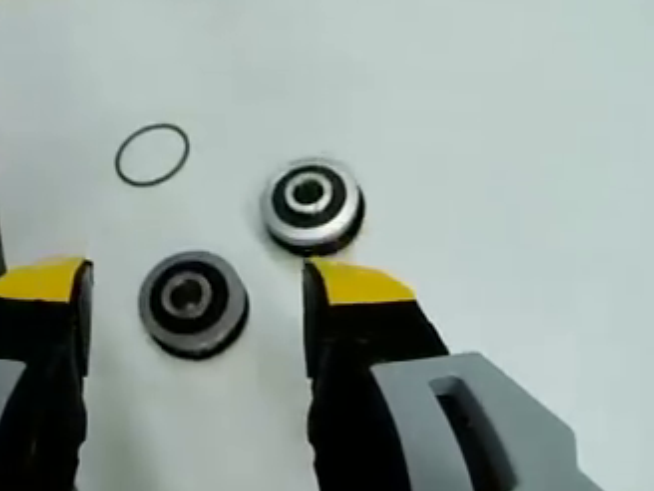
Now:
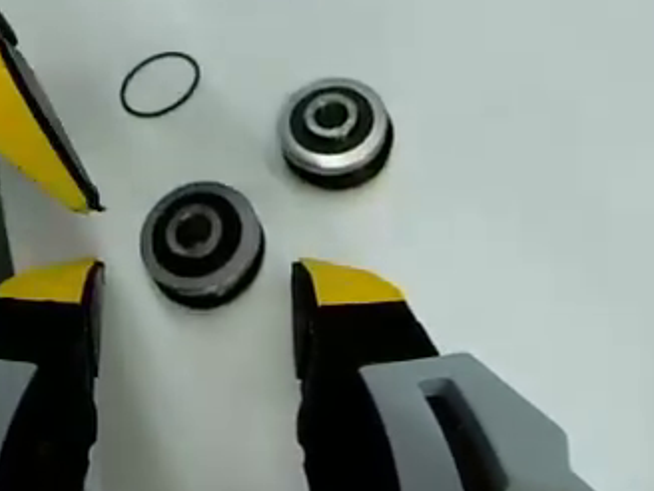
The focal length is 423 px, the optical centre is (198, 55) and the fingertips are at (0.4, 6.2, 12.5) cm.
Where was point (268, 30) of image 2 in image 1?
[252, 105]
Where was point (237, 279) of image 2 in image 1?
[225, 335]
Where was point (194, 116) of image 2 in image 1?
[184, 187]
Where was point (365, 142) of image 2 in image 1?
[339, 216]
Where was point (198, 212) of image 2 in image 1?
[190, 278]
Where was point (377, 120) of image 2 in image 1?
[350, 196]
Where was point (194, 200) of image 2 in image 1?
[186, 268]
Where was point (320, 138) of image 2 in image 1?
[298, 214]
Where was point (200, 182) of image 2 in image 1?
[191, 251]
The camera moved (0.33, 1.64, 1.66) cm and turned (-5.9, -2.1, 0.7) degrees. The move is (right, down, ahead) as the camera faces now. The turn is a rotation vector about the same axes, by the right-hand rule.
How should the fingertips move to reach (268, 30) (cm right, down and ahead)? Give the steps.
In image 1: (252, 105)
Lens distortion: small
Corrected for the turn = (252, 105) rotated by (5.9, 2.1, -0.7) degrees = (268, 61)
Disparity in y = 61 − 30 = 31 px
Pixels from centre = 61 − 55 = 6 px
Depth = (focal length × move down − pixels from centre × move ahead) / disparity = (423 × 1.64 − 6 × 1.66) / 31 = (693.72 − 9.96) / 31 = 683.76 / 31 = 22.1 cm
Right of the camera = (x − centre x) × depth / focal length = (268 − 198) × 22.1 / 423 = 3.7 cm
Down from the camera = (y − centre y) × depth / focal length = (30 − 55) × 22.1 / 423 = -1.3 cm
Offset = (right, down, depth) − fingertips = (3.7, -1.3, 22.1) − (0.4, 6.2, 12.5) = (3.3, -7.5, 9.6) cm
Would the fingertips close on that exact spot? no
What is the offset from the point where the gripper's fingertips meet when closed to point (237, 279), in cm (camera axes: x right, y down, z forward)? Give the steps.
In image 1: (225, 335)
Lens distortion: too large to triangulate
Depth by eye ≈ 11.9 cm
Right of the camera ≈ 1.2 cm
Down from the camera ≈ 7.0 cm
Offset = (right, down, depth) − fingertips = (1.2, 7.0, 11.9) − (0.4, 6.2, 12.5) = (0.8, 0.8, -0.6) cm
Would the fingertips close on that exact spot? yes
